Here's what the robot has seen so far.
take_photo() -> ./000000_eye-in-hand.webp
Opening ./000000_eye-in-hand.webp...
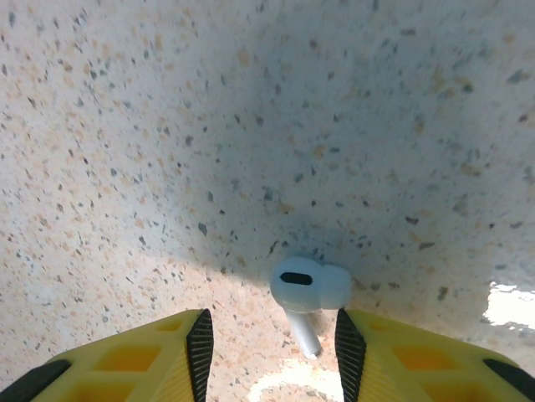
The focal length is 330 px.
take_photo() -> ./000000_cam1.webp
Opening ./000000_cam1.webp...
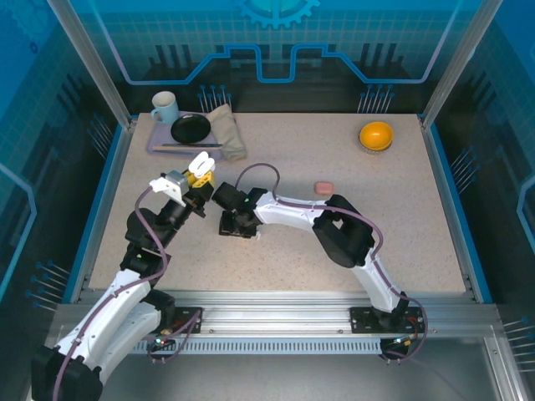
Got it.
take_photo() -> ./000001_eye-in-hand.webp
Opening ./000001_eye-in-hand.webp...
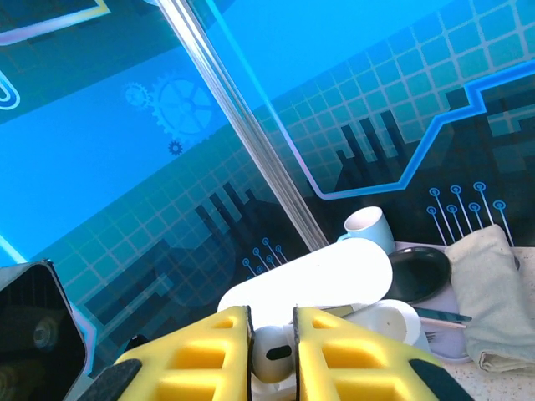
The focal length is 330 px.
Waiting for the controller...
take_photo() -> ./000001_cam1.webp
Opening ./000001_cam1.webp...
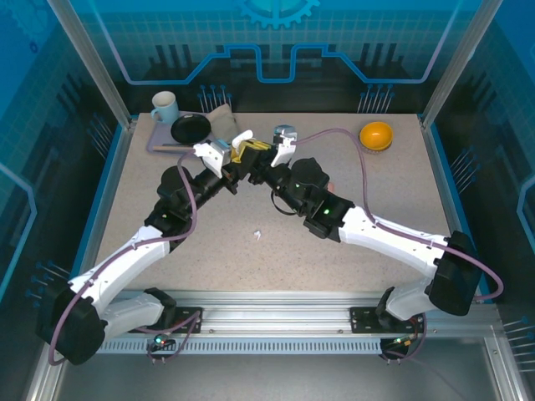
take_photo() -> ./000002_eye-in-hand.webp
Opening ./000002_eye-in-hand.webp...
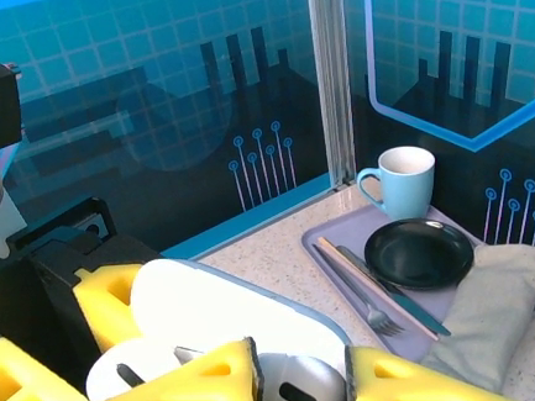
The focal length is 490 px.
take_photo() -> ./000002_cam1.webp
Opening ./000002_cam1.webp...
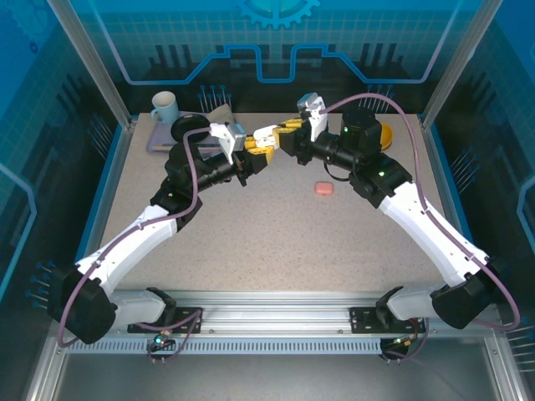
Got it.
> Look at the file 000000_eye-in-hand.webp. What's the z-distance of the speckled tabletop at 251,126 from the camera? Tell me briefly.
About 91mm.
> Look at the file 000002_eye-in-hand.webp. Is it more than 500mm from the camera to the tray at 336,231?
Yes.
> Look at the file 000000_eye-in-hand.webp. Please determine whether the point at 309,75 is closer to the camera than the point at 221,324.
Yes.
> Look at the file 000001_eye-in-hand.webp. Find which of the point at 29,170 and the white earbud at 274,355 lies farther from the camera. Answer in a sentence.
I think the point at 29,170.
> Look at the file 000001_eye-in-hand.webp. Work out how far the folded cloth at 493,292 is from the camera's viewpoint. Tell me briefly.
About 467mm from the camera.
